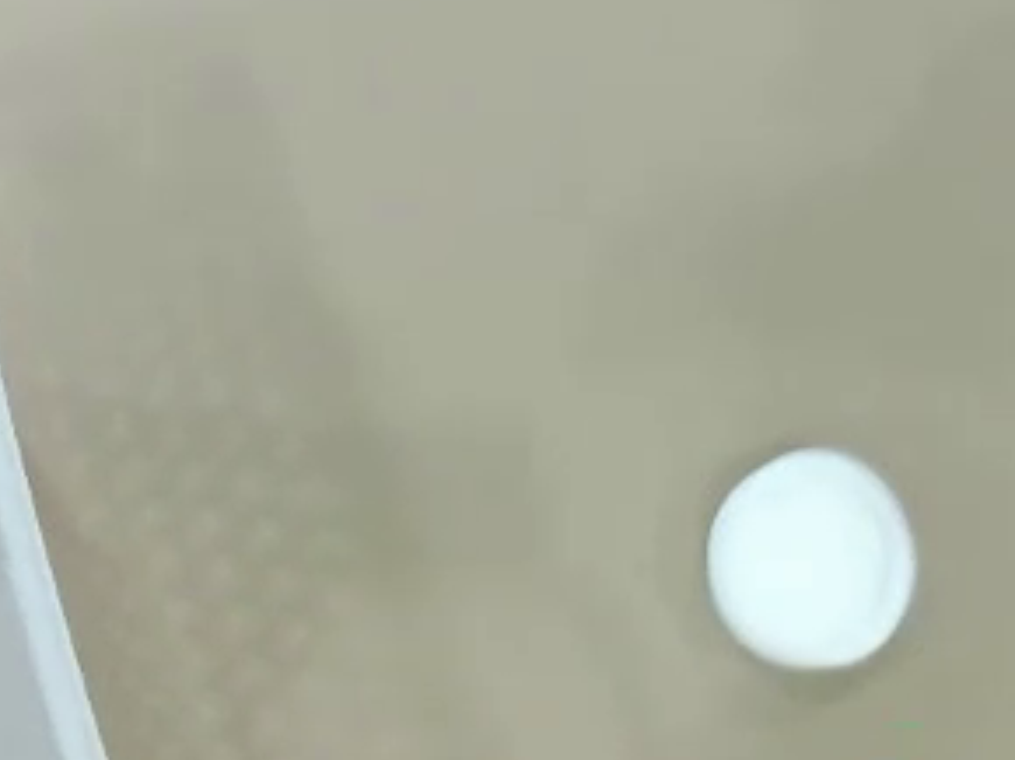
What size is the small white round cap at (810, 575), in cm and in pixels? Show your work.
True size ≈ 5.6 cm
Edges: (810, 450), (810, 670)
Size in pixels = 670 - 450 = 220 px
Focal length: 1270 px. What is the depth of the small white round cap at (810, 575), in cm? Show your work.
Distance = focal length · true size / size in pixels = 1270 · 5.6 / 220 = 32.3 cm
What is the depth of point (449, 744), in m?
0.29
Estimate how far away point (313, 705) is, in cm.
29.0
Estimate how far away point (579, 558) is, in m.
0.31
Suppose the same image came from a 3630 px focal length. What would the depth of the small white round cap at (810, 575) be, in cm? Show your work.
Distance = focal length · true size / size in pixels = 3630 · 5.6 / 220 = 92.4 cm
